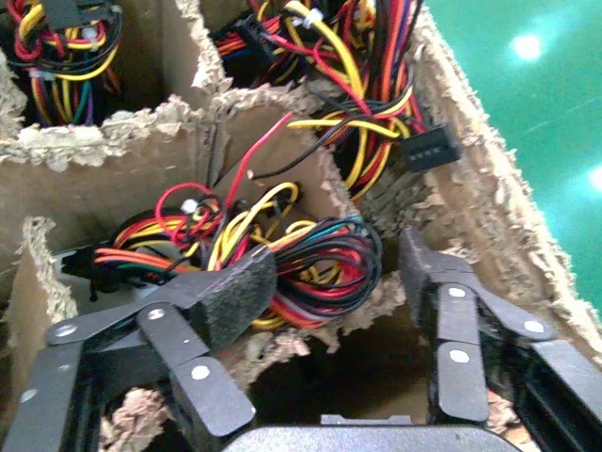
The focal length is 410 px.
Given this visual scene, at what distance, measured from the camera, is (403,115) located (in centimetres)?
16.8

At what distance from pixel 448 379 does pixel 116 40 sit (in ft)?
0.618

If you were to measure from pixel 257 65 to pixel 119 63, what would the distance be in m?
0.086

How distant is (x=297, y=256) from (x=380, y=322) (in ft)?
0.449

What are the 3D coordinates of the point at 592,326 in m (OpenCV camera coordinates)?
(0.108, 0.037, 0.146)

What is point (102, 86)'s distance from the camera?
20.6 cm

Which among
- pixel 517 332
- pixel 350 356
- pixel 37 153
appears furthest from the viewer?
pixel 350 356

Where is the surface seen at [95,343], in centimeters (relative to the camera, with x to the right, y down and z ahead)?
(-4.7, 2.7, 9.6)

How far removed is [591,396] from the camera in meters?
0.075

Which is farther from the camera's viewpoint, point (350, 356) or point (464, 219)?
point (350, 356)

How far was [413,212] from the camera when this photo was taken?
0.206m

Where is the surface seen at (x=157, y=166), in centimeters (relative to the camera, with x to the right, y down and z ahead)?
(-6.2, -2.6, 18.1)

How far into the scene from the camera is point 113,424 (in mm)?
128

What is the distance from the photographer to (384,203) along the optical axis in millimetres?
229

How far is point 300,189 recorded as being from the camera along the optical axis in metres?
0.175

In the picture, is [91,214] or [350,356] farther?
[350,356]

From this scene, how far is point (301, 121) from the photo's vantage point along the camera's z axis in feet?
0.535

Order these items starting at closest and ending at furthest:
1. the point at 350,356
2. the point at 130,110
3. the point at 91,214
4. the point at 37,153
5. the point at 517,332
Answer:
the point at 517,332 < the point at 37,153 < the point at 91,214 < the point at 130,110 < the point at 350,356

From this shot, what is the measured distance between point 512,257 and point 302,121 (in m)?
0.100

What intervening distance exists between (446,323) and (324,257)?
0.062 m

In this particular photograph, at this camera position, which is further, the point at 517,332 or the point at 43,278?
the point at 43,278

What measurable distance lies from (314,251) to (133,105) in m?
0.171

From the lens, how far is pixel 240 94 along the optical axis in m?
0.170
